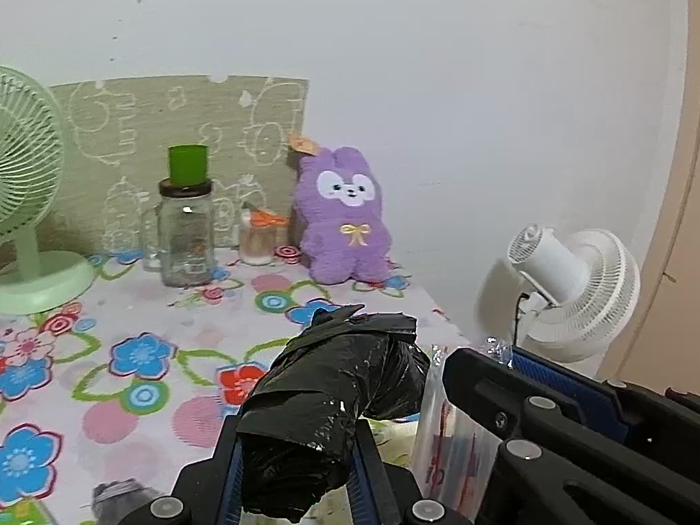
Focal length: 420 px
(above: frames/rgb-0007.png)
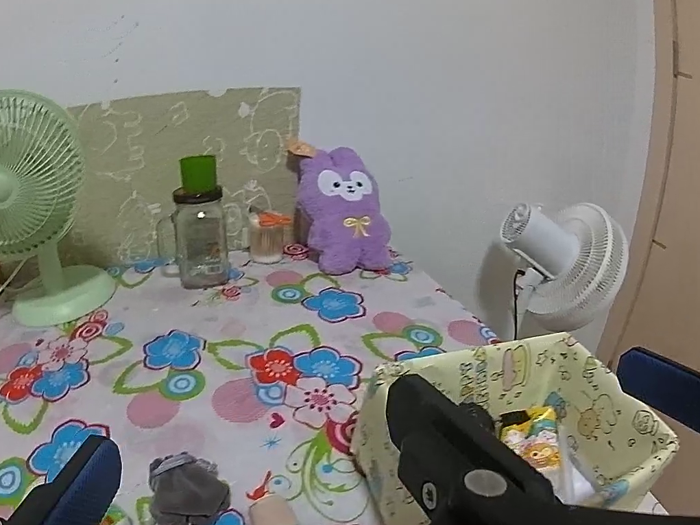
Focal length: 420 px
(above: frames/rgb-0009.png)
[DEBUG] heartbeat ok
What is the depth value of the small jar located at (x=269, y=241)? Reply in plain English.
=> Around 0.669 metres.
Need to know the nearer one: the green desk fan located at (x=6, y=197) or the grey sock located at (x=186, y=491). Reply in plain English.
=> The grey sock sits closer.
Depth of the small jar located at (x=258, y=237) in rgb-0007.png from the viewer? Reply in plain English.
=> Somewhere near 0.619 metres.
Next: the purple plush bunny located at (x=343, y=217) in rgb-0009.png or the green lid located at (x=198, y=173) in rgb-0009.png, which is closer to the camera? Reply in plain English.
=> Closer: the green lid
